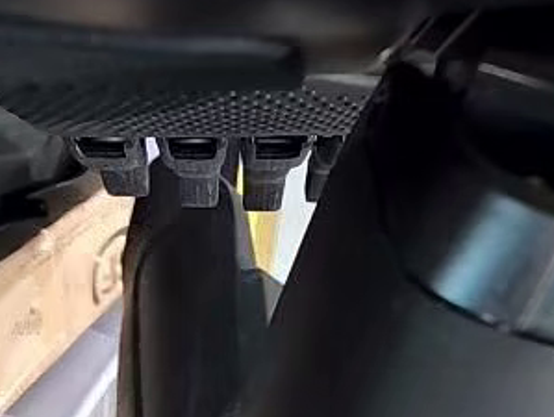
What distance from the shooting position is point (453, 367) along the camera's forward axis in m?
0.061

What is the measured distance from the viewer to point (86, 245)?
19.54 inches

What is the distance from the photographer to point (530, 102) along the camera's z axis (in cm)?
5.5

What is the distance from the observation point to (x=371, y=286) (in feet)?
0.199

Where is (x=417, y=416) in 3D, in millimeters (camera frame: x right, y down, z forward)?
(16, 24, 64)

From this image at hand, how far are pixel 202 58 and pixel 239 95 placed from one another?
0.027 metres

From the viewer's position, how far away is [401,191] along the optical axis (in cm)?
5.8

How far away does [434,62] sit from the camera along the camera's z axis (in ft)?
0.193

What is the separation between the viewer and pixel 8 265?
418mm

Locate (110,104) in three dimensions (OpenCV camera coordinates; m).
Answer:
(-0.027, -0.017, 0.091)

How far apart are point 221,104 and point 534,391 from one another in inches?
2.34

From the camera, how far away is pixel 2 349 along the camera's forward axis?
0.419 meters

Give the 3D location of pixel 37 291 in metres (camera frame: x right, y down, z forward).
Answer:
(-0.200, 0.071, 0.449)

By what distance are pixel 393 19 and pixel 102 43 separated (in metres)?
0.028

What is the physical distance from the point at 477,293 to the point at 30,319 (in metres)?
0.454

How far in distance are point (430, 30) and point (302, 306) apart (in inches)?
1.32

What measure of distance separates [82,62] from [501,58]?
1.64 inches

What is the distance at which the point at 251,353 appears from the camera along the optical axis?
193 mm
